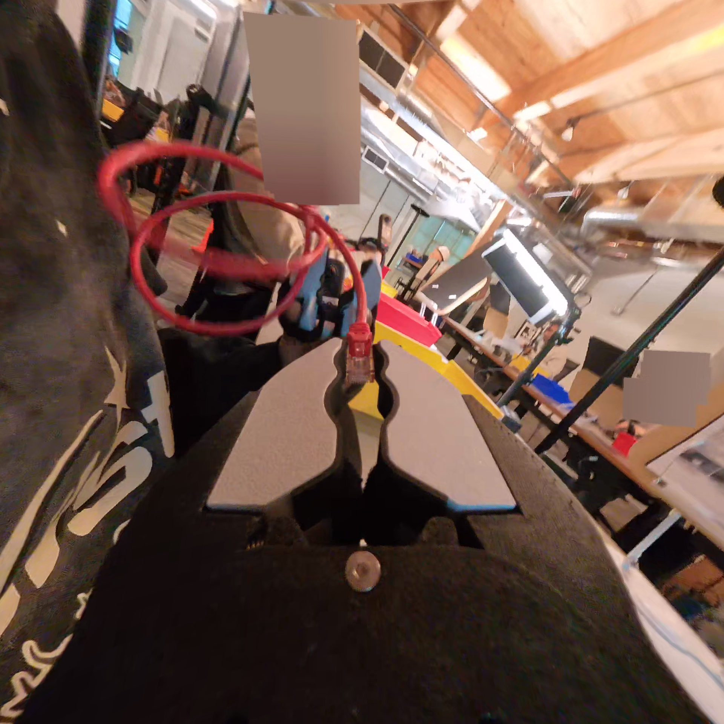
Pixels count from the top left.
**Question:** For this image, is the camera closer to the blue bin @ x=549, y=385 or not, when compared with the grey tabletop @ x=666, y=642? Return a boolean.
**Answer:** False

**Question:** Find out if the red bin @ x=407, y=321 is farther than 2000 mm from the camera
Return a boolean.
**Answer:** False

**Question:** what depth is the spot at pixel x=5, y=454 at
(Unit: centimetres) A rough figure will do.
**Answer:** About 12 cm.

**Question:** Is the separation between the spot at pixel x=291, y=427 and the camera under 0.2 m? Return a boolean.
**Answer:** True

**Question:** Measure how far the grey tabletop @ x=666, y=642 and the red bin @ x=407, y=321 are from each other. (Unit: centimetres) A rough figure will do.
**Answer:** About 83 cm.

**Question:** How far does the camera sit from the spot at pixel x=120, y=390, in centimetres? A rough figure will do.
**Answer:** About 20 cm.

